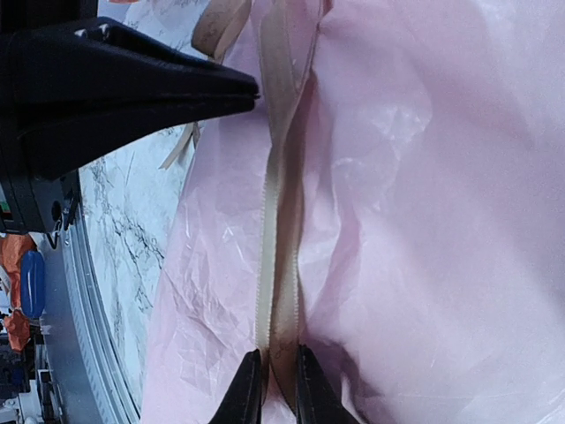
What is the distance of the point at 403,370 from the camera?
6.8 centimetres

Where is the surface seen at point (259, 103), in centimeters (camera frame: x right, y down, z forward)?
(-0.6, -3.9, 10.7)

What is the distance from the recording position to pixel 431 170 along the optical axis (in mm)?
71

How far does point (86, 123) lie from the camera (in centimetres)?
7.4

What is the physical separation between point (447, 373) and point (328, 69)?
0.311 ft

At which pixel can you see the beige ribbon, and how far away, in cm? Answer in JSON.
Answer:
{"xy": [281, 221], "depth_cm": 9.2}

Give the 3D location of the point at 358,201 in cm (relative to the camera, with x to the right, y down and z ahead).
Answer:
(2.3, -0.2, 8.0)

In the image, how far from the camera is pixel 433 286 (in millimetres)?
66

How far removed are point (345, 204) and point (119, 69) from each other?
2.86 inches

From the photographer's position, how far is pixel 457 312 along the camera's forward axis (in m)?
0.062

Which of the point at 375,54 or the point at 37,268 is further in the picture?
the point at 37,268

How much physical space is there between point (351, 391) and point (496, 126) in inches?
3.30

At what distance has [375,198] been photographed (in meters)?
0.078

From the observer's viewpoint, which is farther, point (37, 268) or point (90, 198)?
point (37, 268)

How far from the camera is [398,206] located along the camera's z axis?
0.074 meters

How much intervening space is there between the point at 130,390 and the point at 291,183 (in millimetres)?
219

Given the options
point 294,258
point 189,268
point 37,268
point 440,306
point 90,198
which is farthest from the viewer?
point 37,268

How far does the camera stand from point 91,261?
284 millimetres
